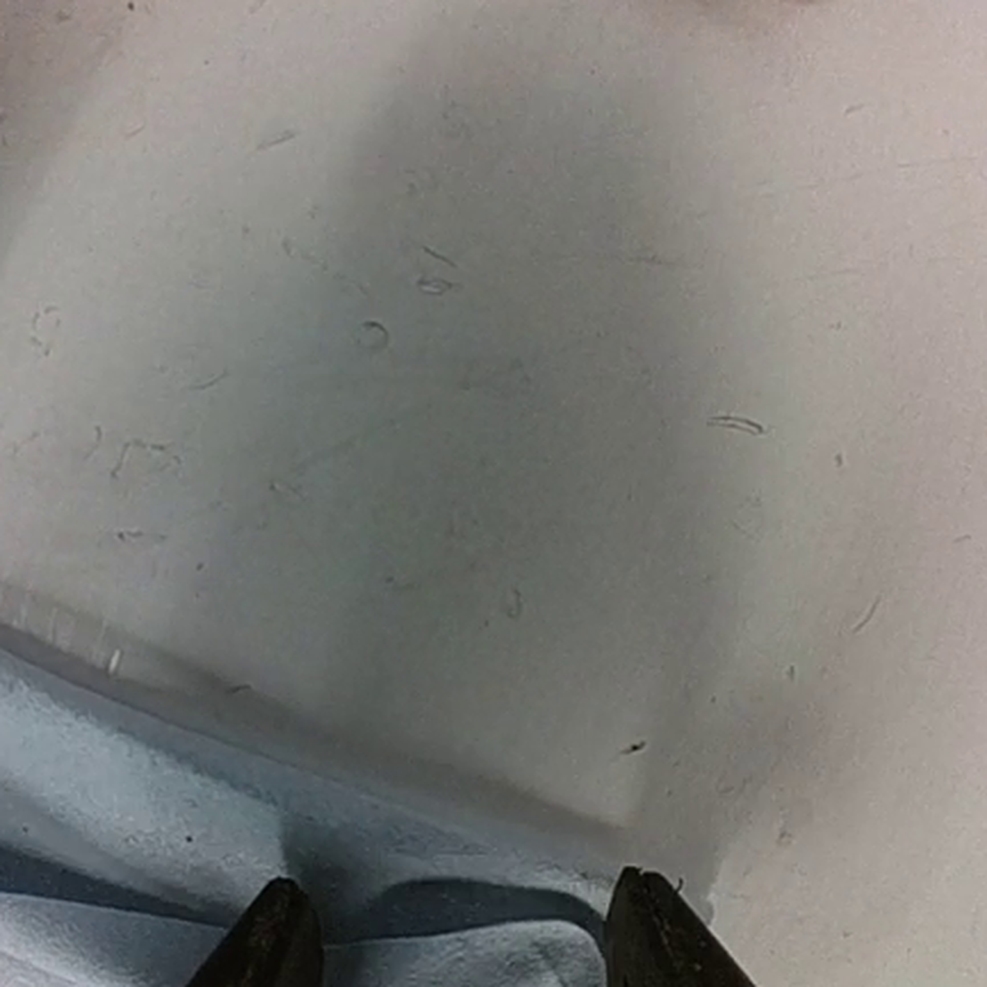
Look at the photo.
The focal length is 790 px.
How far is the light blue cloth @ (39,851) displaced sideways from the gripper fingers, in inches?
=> Just about 2.4 inches to the left.
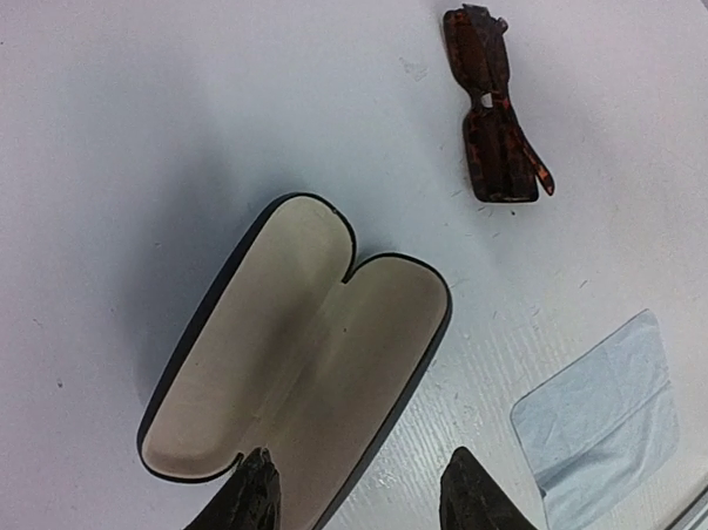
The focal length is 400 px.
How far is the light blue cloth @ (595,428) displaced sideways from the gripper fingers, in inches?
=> Just about 6.3 inches to the right.
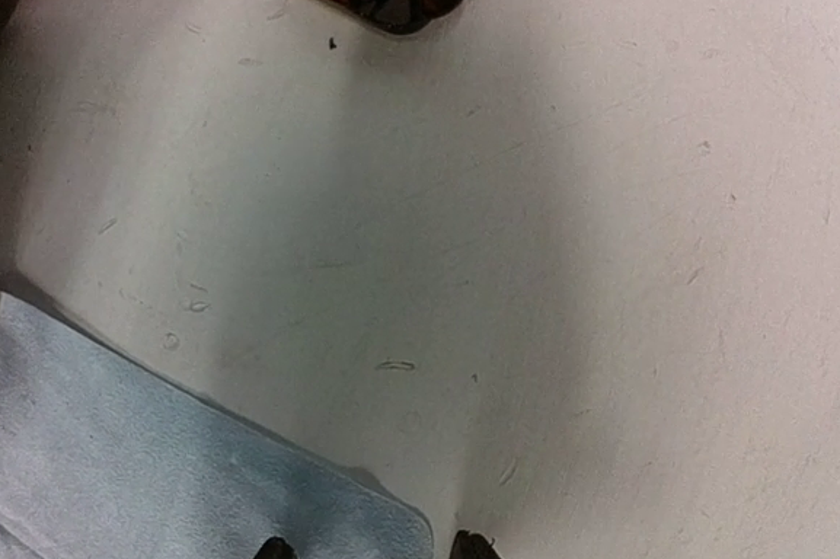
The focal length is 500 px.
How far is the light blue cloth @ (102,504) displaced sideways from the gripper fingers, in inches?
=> Just about 2.6 inches to the left.
